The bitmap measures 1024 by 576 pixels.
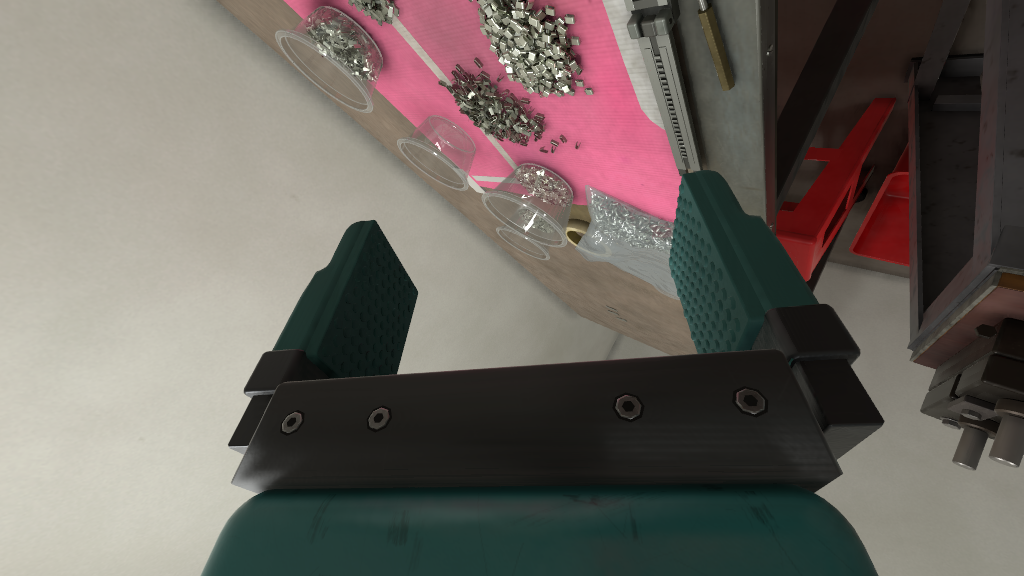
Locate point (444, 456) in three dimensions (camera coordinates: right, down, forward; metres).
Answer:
(-0.011, 0.027, 0.061)

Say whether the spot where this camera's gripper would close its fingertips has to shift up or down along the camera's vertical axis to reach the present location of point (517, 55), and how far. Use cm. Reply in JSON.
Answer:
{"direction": "up", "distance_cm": 18.0}

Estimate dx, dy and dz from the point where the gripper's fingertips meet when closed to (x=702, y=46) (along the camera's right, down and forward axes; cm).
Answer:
(12.2, -14.6, 12.3)

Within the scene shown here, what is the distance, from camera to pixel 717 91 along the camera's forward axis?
0.915ft

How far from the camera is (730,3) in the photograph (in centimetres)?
22.1

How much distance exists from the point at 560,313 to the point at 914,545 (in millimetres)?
1390

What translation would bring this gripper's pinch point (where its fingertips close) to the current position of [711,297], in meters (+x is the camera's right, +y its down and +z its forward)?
(0.043, 0.018, -0.038)

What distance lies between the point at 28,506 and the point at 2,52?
68.9 centimetres

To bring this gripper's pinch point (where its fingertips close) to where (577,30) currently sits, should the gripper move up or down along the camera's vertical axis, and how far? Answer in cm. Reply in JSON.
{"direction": "up", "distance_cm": 18.0}

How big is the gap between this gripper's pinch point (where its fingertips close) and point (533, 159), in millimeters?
422

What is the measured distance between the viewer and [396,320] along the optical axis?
132 mm

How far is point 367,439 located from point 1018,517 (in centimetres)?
204.4

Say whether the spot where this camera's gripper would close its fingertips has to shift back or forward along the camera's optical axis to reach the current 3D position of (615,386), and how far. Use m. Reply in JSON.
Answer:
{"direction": "back", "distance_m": 0.067}

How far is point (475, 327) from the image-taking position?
1250mm

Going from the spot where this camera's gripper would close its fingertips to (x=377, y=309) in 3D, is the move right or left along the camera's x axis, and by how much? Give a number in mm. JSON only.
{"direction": "left", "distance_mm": 48}

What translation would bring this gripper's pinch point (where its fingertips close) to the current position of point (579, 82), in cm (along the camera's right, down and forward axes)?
(5.4, -16.5, 20.3)

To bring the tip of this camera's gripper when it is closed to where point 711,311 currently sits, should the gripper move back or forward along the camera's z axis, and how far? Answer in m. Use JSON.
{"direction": "back", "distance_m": 0.036}

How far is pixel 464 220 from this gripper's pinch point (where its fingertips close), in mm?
977

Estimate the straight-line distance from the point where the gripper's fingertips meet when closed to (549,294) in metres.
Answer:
1.37

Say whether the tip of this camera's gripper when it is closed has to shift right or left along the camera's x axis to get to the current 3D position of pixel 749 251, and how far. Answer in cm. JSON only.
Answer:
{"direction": "right", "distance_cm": 4.7}
